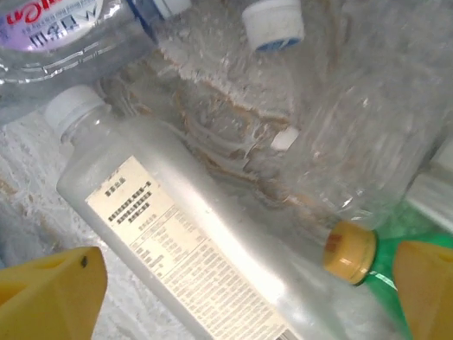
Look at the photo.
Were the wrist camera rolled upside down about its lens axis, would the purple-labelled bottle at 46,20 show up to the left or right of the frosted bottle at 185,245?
right
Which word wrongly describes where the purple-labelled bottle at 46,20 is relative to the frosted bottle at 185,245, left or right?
right
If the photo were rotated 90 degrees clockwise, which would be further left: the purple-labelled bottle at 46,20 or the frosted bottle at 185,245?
the frosted bottle
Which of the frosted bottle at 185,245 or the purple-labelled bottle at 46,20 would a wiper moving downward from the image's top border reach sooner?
the purple-labelled bottle
